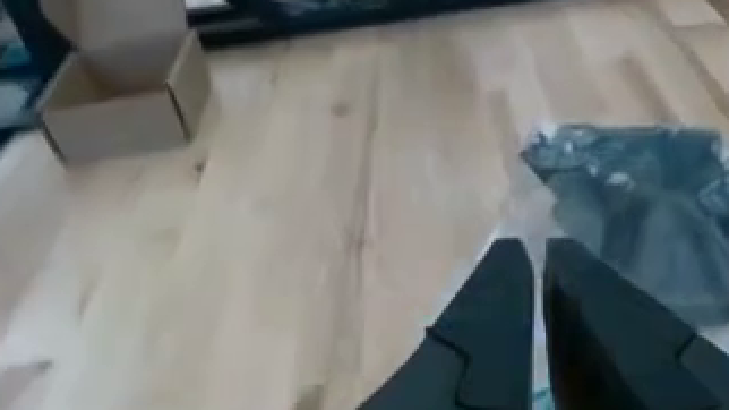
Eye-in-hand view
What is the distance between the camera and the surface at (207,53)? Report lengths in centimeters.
About 74.2 cm
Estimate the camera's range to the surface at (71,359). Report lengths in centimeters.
About 43.9 cm
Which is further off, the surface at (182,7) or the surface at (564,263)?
The surface at (182,7)
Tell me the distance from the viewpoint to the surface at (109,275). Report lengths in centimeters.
About 49.3 cm
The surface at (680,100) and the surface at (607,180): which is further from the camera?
The surface at (680,100)
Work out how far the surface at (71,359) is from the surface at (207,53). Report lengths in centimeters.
About 38.3 cm
